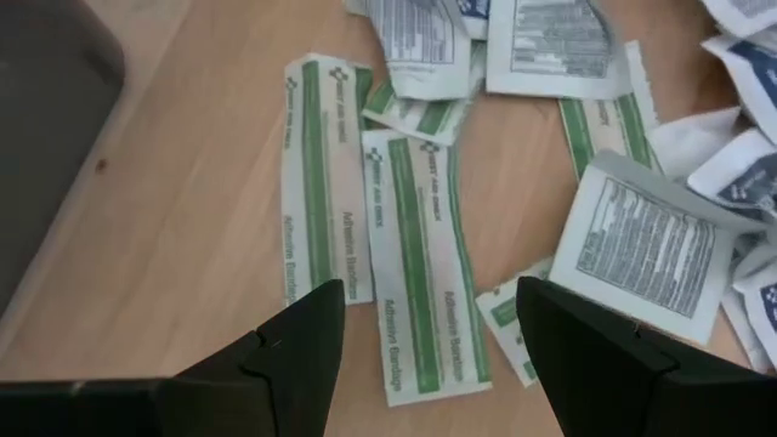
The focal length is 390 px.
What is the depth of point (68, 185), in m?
0.131
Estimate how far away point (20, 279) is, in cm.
12.6
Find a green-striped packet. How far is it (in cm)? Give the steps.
Location: (608, 125)
Edge pixels: (565, 125), (654, 104)
Size in the image = √((654 - 565)² + (125 - 104)²) = 91 px
Actual size ≈ 3.4 cm
Depth = focal length × actual size / size in the image = 390 × 3.4 / 91 = 14.6 cm
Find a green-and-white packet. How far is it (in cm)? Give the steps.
Location: (432, 347)
Edge pixels: (402, 135), (440, 397)
Size in the image = √((440 - 402)² + (397 - 135)²) = 265 px
Actual size ≈ 8.7 cm
Depth = focal length × actual size / size in the image = 390 × 8.7 / 265 = 12.8 cm
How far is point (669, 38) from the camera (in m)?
0.148
